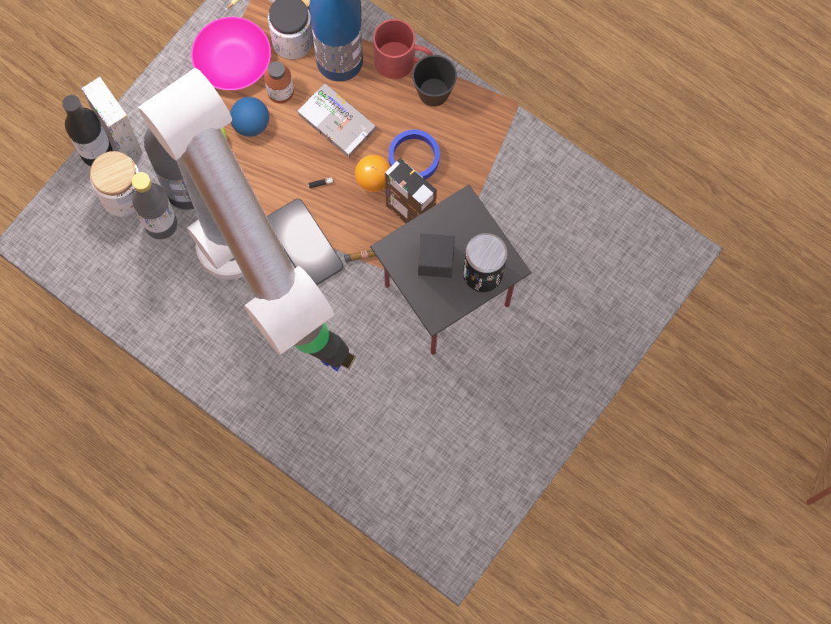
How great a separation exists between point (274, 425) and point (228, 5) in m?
0.810

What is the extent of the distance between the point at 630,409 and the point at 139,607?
1125 mm

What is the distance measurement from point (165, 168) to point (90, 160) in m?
0.260

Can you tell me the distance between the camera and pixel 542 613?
3341 millimetres

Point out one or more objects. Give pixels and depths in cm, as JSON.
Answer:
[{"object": "bottle", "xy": [278, 83], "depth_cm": 288.9}, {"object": "mug", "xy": [395, 49], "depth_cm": 299.2}]

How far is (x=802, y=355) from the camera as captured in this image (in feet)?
11.450

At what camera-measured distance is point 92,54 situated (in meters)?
3.661

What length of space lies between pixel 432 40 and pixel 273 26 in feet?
2.815

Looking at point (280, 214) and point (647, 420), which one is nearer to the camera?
point (280, 214)

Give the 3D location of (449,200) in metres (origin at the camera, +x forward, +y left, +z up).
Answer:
(2.688, -0.057, 0.188)

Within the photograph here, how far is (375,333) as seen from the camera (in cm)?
285.4

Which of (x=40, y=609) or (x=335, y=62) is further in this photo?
(x=40, y=609)

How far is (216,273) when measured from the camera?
2.849 metres

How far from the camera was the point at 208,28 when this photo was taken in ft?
9.738

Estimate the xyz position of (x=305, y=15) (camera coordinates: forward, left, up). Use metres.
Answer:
(2.882, 0.199, 0.534)

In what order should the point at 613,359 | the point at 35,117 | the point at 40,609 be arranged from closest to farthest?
the point at 613,359 → the point at 40,609 → the point at 35,117

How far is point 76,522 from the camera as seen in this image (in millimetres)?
3383

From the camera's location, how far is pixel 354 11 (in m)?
2.752
